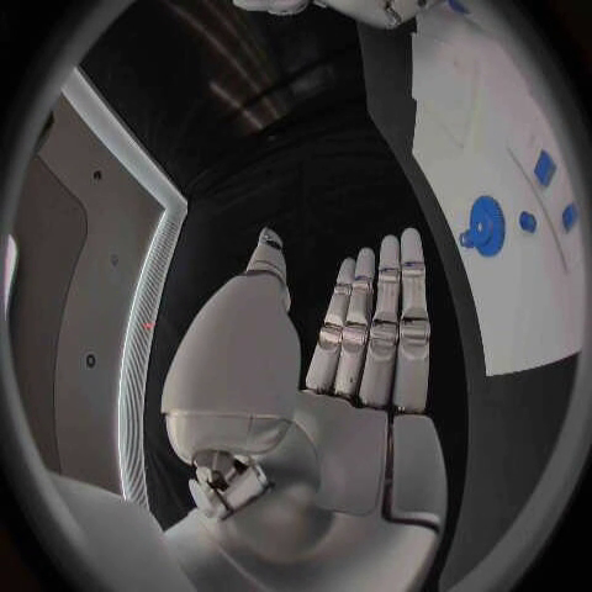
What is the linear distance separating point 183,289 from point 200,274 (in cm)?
21.5

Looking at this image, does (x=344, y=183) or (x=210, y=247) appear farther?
(x=210, y=247)

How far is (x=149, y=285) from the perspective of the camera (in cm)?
110.9

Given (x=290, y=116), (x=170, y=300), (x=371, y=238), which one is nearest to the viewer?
(x=371, y=238)

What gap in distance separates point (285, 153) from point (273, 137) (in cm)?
14.4

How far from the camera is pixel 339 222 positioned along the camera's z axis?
2.478 ft

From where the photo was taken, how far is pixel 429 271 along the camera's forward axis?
54.9 centimetres

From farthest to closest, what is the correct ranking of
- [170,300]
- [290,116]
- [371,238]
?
[170,300], [290,116], [371,238]

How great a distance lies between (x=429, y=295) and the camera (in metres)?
0.528

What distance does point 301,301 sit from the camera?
721 millimetres

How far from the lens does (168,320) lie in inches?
42.70

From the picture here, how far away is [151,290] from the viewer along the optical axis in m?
1.118

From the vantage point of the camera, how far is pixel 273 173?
1.034 m

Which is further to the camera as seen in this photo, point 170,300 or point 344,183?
point 170,300

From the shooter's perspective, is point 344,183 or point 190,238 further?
point 190,238

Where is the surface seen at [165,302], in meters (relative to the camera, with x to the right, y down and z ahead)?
(-1.135, 0.041, 1.158)

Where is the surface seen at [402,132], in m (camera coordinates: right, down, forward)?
(0.250, -0.315, 0.274)

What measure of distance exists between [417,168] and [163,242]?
1808mm

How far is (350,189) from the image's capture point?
78.0 centimetres

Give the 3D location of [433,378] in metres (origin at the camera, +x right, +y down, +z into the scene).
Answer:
(0.488, 0.235, 0.453)

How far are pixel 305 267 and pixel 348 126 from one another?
91.7cm

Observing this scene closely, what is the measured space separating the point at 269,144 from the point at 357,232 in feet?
3.001

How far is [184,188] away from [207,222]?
0.588m
